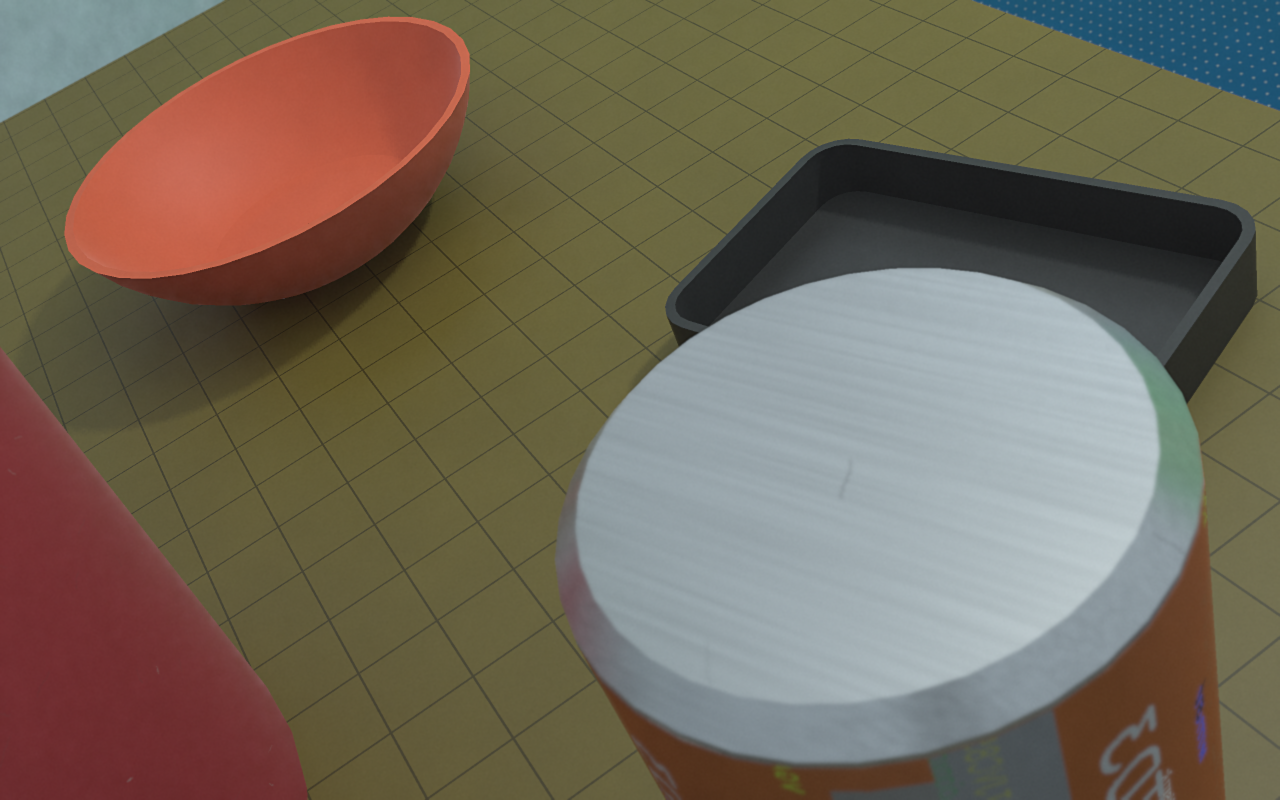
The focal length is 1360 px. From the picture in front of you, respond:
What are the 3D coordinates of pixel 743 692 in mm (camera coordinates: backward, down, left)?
(-136, 29, -10)

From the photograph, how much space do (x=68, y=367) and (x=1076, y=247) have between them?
319 mm

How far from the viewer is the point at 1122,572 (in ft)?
0.435

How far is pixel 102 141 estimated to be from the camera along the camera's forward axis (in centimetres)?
57.8

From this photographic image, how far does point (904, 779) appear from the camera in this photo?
0.433ft

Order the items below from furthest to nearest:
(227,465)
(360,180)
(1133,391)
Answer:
(360,180), (227,465), (1133,391)

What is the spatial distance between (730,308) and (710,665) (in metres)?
0.223

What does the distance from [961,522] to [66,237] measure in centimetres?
36.2

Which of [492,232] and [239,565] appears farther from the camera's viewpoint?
[492,232]

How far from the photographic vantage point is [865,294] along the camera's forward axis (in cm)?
17.4

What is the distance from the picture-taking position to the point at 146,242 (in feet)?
1.490

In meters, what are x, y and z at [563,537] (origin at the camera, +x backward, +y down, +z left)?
(-0.163, 0.016, 0.009)

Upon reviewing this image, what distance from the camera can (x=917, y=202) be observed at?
0.363 metres

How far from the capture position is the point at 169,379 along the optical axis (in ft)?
1.390

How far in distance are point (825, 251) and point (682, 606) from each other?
0.228m

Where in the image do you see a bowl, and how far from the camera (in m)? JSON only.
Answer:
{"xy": [278, 166], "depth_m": 0.488}

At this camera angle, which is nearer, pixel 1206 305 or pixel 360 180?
pixel 1206 305

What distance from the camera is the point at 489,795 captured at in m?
0.272
